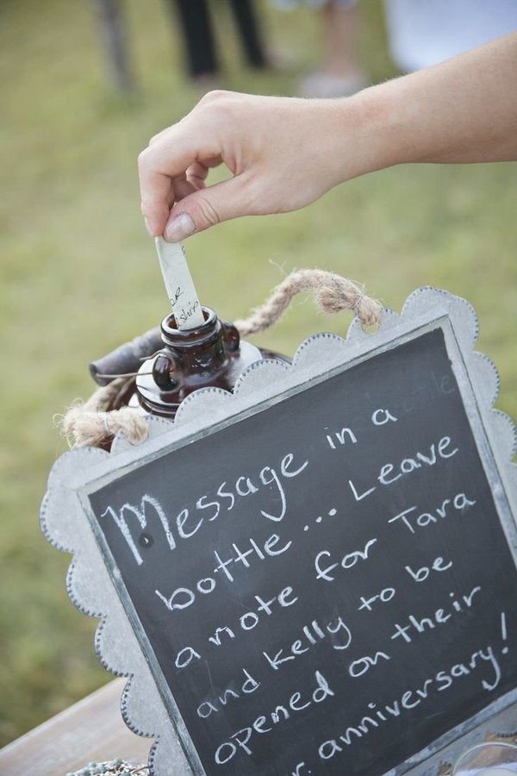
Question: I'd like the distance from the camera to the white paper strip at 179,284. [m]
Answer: Maybe 0.780 m.

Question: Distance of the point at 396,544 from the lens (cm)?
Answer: I'd estimate 80.2 cm.

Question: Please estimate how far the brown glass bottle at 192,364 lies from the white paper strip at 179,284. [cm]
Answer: Approximately 5.1 cm.

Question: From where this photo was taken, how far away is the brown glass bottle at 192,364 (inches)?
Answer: Maybe 31.4 in.

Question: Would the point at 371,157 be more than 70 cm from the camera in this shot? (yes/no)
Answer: yes

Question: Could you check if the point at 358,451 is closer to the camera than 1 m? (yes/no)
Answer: yes

